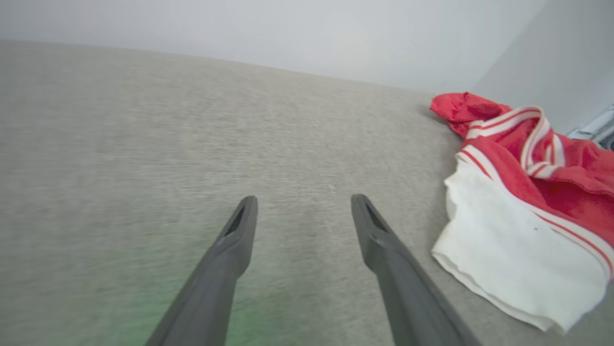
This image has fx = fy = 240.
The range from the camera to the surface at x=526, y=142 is 223 millimeters.
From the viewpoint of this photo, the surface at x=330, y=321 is 109 millimeters away.
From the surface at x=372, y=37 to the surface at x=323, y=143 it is 317 millimeters.
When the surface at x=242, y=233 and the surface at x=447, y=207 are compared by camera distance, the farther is the surface at x=447, y=207.
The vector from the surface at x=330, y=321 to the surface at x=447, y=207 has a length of 121 millimeters.
